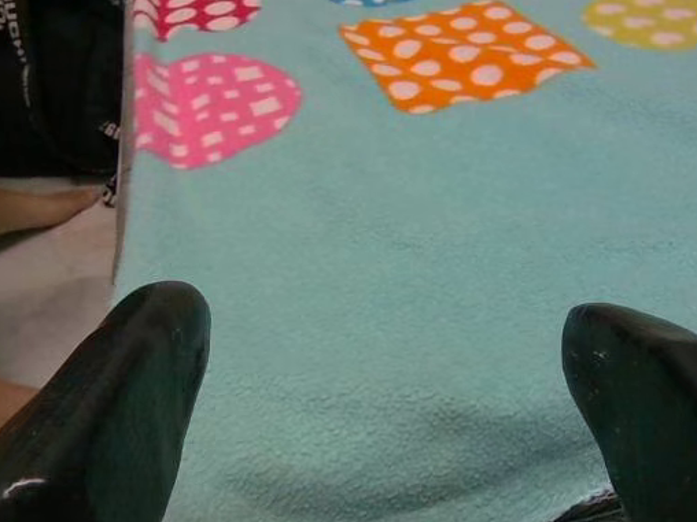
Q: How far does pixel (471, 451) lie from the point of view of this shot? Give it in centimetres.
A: 18.7 cm
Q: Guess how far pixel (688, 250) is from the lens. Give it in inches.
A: 9.1 in
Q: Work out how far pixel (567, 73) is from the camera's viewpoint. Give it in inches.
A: 13.5 in
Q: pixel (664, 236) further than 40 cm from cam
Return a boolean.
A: false
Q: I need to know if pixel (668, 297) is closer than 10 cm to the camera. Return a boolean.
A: false
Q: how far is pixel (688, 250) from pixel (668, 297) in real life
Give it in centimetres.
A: 3.2 cm
